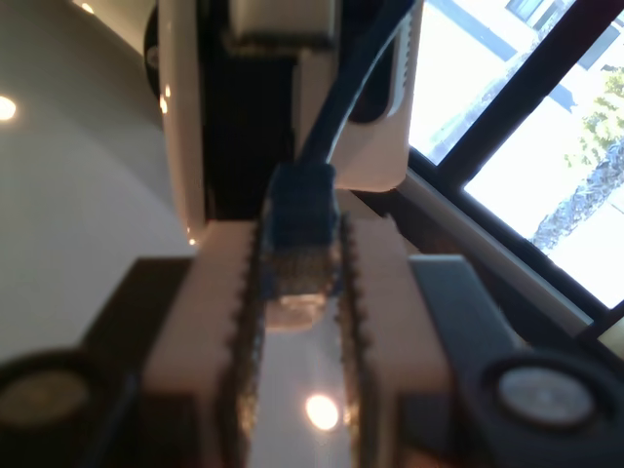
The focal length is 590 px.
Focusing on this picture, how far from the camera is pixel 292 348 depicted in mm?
1719

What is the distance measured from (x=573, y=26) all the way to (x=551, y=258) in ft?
2.99

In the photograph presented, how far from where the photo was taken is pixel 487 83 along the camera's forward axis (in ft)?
7.24

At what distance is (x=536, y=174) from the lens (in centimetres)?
225.1

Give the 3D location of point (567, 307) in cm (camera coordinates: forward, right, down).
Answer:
(237.2, 102.3, 27.7)

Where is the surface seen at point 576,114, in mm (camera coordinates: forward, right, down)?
(2142, 955, -440)

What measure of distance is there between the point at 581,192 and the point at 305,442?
4.588ft

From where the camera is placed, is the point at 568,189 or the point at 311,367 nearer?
the point at 311,367

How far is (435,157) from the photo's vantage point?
7.618 feet

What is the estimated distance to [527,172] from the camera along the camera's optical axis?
2247mm

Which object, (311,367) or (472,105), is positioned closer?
(311,367)

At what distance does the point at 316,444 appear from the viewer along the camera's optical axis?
1.78m

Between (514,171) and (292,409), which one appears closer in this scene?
(292,409)

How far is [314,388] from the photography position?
174.6 centimetres

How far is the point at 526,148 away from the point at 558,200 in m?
0.26

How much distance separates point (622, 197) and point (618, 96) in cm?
39.1

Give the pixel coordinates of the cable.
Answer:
(346, 88)

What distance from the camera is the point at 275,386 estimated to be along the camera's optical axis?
1.74m
